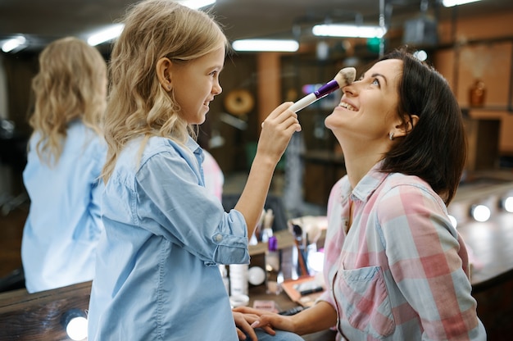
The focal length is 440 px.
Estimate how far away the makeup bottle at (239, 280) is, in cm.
142.1
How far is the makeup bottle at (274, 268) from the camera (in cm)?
153.1
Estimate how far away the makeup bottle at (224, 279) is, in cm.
143.3
